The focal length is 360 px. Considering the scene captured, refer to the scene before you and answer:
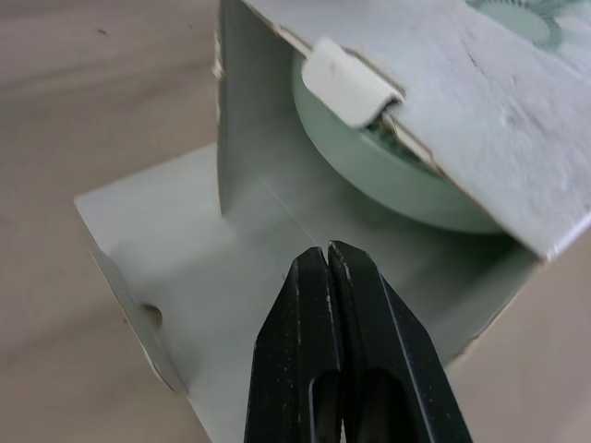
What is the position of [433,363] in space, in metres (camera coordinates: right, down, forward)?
(0.024, 0.024, 0.060)

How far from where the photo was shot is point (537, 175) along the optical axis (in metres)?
0.09

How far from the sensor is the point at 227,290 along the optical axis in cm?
15.3

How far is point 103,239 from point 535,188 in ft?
0.53

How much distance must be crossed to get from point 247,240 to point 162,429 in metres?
0.08

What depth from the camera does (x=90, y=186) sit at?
0.17 meters

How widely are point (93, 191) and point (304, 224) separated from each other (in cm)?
10.1

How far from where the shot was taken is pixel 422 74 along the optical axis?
4.21 inches

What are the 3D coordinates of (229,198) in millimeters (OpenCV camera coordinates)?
(-31, -12, 175)

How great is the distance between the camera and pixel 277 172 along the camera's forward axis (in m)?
0.18

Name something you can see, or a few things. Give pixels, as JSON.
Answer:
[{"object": "pale green fan", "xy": [388, 176]}]

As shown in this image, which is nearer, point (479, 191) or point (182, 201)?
point (479, 191)

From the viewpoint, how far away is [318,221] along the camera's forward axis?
0.17m

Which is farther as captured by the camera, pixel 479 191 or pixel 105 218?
pixel 105 218

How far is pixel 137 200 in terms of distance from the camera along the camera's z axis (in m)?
0.17

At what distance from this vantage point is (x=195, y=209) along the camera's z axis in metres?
0.17

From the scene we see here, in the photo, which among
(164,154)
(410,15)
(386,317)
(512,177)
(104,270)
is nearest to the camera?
(386,317)

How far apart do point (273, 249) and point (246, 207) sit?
26 millimetres
